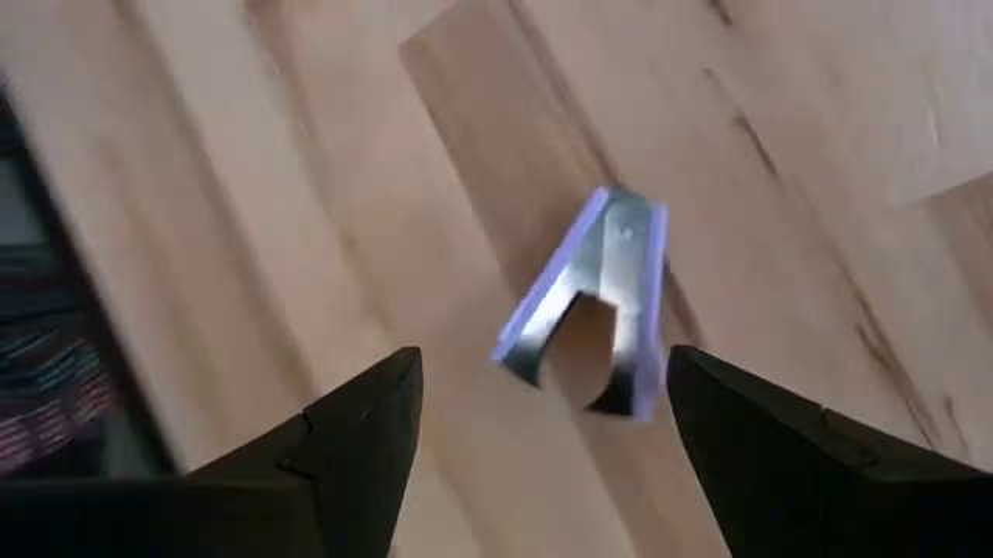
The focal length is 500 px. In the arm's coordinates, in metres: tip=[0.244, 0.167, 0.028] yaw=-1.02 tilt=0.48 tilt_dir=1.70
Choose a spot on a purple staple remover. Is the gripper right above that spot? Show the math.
Purple staple remover: at (605, 264)
Where the gripper would land: (601, 323)
Error right in the image ~ 0.004 m
Error up in the image ~ 0.020 m
Image right, in the arm's axes = (cos(yaw), sin(yaw)) = (cos(-1.02), sin(-1.02)) = (0.523, -0.852)
Image up, in the arm's axes = (-sin(yaw), cos(yaw)) = (0.852, 0.523)
Move = error right * image right + error up * image up = 0.004 * (0.523, -0.852) + 0.020 * (0.852, 0.523) = (0.019, 0.007) m
New position = tip + move = (0.244, 0.167) + (0.019, 0.007) = (0.263, 0.174) m
Length of the move = sqrt(0.019**2 + 0.007**2) = 0.02025 m
Lined up (within 0.02 m)? 0.02025 >= 0.02, so no
